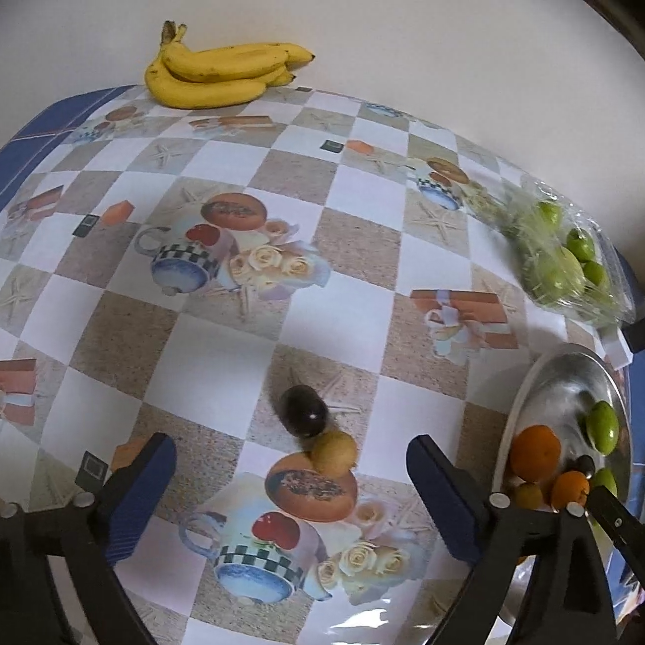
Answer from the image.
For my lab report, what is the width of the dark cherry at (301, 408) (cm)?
2.4
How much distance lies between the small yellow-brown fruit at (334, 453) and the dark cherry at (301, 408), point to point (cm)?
2.9
